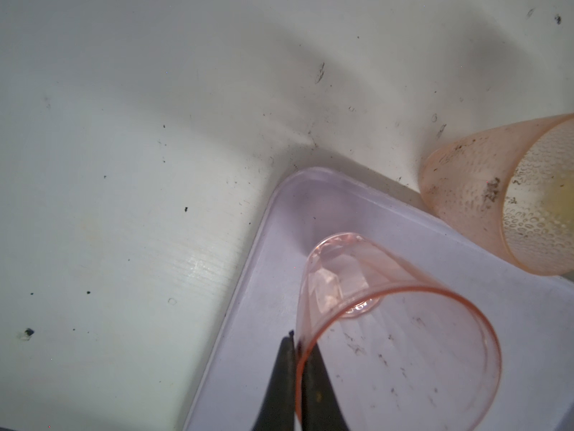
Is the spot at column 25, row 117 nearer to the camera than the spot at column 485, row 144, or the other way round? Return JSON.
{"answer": "spot at column 485, row 144"}
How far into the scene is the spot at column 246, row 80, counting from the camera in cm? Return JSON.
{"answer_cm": 15.4}
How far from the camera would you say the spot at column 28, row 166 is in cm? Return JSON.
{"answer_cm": 15.7}
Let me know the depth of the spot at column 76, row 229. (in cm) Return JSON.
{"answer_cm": 16.8}
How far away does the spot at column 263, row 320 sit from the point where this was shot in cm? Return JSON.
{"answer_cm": 19.2}
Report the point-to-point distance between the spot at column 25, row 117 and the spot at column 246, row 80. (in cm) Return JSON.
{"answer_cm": 13.3}
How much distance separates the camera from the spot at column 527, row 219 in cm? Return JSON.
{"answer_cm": 15.3}
